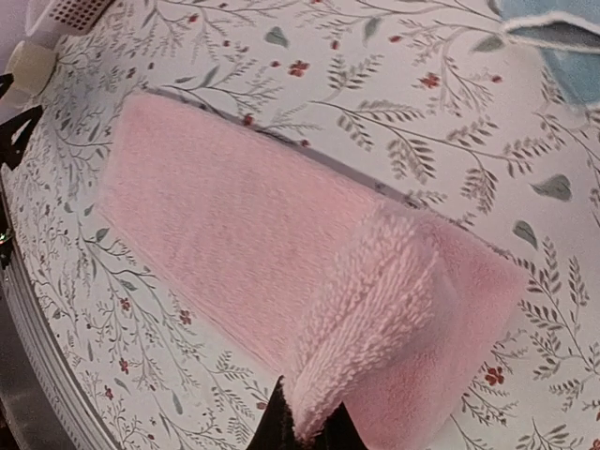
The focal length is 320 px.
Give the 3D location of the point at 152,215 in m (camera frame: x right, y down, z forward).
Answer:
(-0.144, -0.007, 0.287)

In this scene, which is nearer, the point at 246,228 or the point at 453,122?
the point at 453,122

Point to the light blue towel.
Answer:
(562, 52)

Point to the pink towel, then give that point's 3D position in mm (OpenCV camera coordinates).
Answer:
(235, 235), at (-52, 10, 250)

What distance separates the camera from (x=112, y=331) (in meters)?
0.30

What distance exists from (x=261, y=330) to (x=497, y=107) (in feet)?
0.79

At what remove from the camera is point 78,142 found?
1.193 feet

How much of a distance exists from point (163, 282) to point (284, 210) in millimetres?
139

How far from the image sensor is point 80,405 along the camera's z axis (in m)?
0.33

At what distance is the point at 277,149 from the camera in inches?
9.59

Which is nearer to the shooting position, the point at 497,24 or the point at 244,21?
the point at 497,24

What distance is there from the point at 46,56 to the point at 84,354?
21.60 inches

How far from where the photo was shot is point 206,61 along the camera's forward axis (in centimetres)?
28.5

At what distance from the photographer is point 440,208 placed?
0.20 meters

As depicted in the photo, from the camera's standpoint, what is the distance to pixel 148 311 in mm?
282

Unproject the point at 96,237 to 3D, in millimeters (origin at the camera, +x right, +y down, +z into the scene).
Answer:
(-242, 18, 324)

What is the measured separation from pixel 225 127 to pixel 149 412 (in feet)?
0.99

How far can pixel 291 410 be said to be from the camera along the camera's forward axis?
0.07 m

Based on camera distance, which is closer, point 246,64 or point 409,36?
point 409,36
